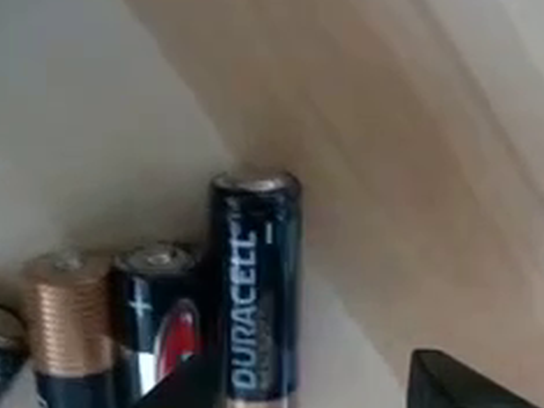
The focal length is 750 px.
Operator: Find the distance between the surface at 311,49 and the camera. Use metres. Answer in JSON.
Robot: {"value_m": 0.112}
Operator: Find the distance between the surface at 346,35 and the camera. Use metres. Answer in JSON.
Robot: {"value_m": 0.112}
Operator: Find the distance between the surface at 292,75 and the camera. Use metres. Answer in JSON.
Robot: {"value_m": 0.113}
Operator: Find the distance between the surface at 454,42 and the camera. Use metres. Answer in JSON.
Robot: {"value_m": 0.113}
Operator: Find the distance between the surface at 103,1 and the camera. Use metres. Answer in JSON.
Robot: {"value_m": 0.109}
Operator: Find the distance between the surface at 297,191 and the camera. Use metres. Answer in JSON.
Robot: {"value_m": 0.109}
